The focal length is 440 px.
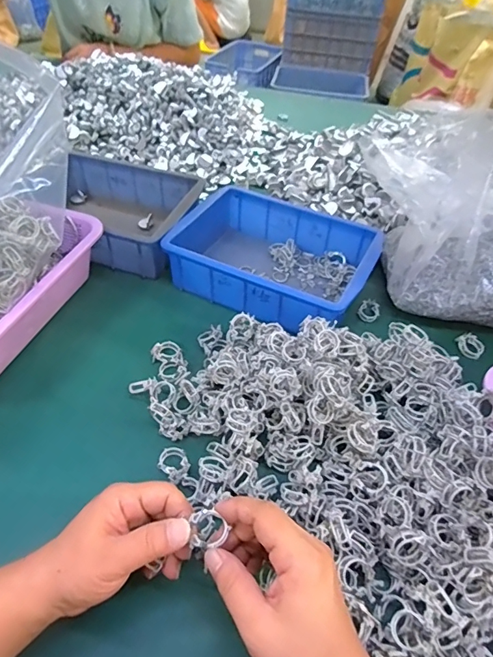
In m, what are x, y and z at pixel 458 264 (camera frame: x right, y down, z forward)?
(0.258, -0.078, 0.538)

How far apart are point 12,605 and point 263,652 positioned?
0.16 meters

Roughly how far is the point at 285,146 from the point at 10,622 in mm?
823

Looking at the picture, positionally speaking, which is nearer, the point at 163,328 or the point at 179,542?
the point at 179,542

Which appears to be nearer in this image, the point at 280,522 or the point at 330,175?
the point at 280,522

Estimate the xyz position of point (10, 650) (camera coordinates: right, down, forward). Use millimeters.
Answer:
(-150, 205, 281)

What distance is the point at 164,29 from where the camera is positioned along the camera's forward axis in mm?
1101

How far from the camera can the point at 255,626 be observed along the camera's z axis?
250mm

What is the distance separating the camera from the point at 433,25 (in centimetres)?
210.0

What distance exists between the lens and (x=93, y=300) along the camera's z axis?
1.844ft

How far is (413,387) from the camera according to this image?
43.3 cm

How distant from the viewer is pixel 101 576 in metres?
0.28

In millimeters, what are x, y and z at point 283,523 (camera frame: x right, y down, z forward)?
(23, 120, 273)

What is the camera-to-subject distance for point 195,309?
563 mm

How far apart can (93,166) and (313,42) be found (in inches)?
85.96

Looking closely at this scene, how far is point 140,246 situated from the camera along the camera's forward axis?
0.56 metres

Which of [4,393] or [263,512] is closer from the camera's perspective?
[263,512]

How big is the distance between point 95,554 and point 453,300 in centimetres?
45.0

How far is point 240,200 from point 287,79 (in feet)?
7.32

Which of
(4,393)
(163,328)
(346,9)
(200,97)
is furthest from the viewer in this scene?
(346,9)

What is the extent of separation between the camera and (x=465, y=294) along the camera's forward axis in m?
0.52

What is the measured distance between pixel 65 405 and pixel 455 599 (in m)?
0.38

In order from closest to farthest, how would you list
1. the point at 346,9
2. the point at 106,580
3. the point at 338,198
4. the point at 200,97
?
1. the point at 106,580
2. the point at 338,198
3. the point at 200,97
4. the point at 346,9
